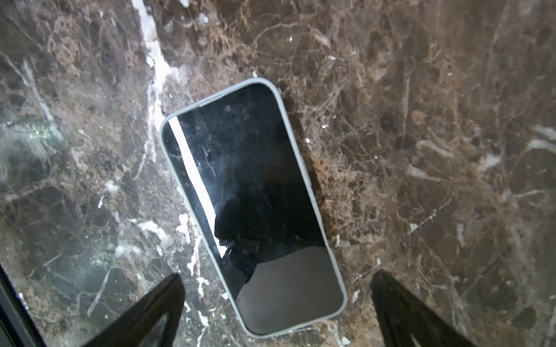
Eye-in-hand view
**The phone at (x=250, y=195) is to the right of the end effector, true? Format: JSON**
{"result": false}

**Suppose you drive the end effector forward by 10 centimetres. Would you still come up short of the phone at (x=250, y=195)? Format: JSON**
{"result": false}

